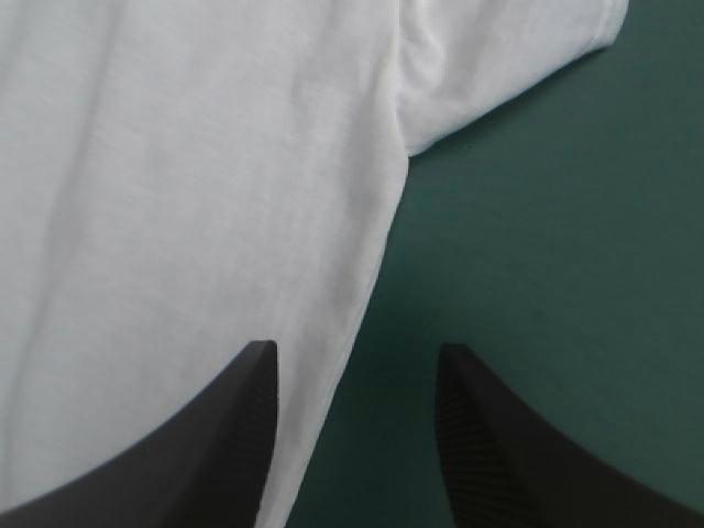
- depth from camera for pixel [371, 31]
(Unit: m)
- ~0.214 meters.
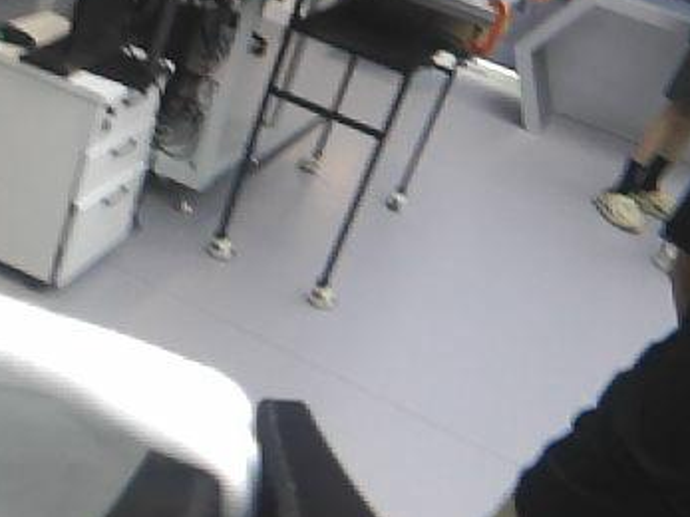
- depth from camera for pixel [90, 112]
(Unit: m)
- ~2.365 meters.
